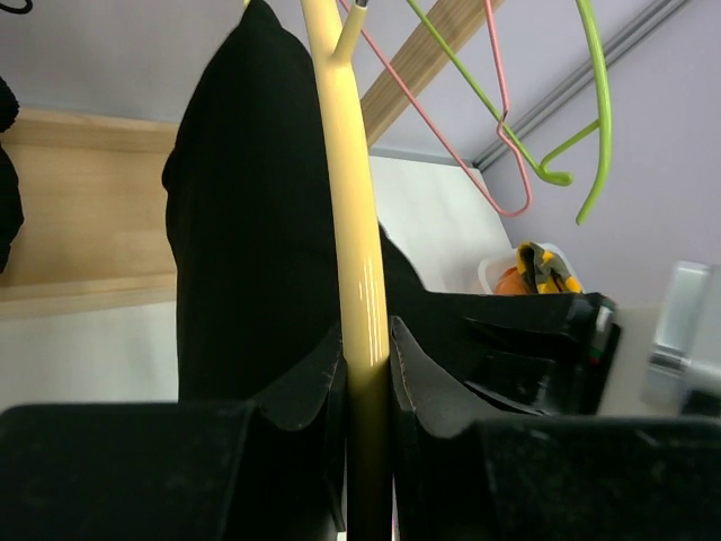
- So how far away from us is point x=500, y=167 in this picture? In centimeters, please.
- 102.9 cm.
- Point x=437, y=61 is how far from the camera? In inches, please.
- 16.0 in.
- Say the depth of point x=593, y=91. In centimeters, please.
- 84.8 cm.
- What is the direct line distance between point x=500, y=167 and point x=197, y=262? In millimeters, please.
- 941 mm.
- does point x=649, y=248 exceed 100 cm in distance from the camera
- Nope.
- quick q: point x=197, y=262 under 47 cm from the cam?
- Yep.
